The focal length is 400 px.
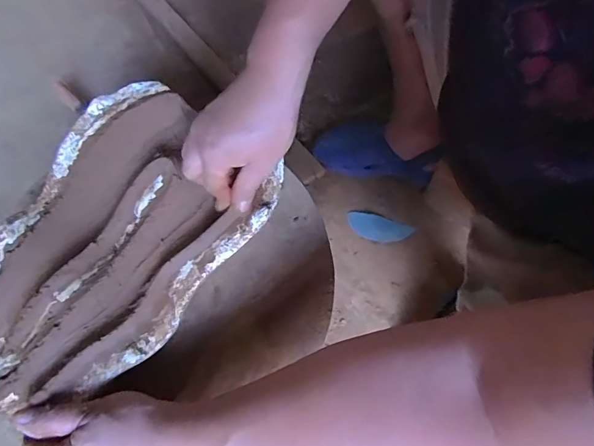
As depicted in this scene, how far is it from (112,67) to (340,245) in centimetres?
65.6

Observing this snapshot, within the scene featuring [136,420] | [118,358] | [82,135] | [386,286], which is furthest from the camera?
[386,286]

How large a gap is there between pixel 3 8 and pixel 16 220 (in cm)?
93.0

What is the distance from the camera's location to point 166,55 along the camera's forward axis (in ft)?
2.904

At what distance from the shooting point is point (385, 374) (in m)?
0.260

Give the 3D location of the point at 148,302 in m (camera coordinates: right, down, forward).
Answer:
(-0.144, 0.077, 0.378)

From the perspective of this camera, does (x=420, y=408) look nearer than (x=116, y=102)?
Yes

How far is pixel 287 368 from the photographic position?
12.51 inches

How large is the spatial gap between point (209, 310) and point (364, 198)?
0.435 metres

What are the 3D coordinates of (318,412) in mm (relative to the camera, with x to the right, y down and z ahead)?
(14, 128, 273)

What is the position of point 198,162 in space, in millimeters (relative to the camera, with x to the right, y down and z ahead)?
(-94, -58, 374)

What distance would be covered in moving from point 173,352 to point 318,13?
34.6cm

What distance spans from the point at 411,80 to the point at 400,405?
50.4 cm

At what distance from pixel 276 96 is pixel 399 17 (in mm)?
319

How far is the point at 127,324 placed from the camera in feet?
1.208

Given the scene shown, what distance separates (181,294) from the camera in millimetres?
388

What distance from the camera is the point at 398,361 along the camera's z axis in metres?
0.262

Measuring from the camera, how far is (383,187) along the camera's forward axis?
2.531 feet

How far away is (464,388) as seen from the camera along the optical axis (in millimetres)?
232

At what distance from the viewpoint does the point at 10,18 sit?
98.2cm

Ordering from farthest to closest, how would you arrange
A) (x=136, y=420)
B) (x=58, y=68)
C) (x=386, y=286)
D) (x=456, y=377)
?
(x=58, y=68) → (x=386, y=286) → (x=136, y=420) → (x=456, y=377)

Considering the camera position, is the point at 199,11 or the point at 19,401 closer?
the point at 19,401

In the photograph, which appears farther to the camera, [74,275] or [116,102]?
[116,102]
